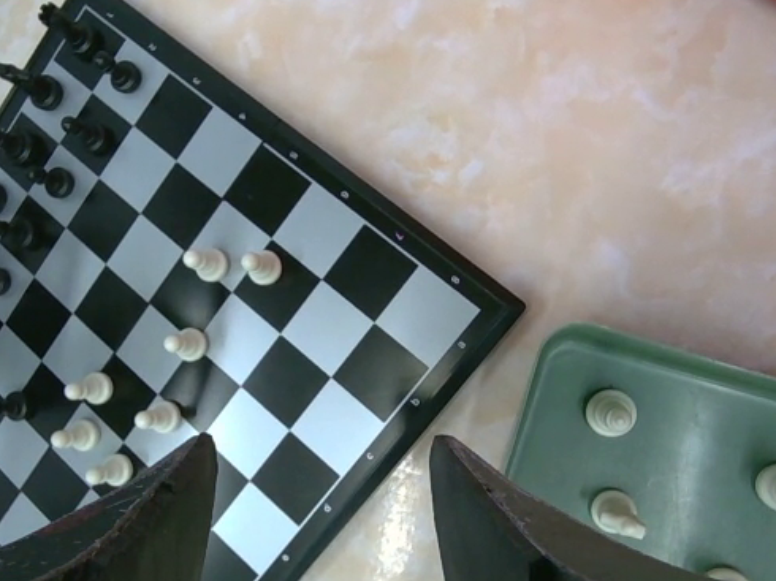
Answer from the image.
Is it the green tray at pixel (716, 421) or the board at pixel (333, 363) that is farther from the gripper's fingertips? -> the green tray
What is the camera-frame offset (left/right, up/down, forward/back) of the board at pixel (333, 363) relative to the pale pawn at pixel (209, 263)? Use m. -> right by 0.06m, then down by 0.05m, then back by 0.01m
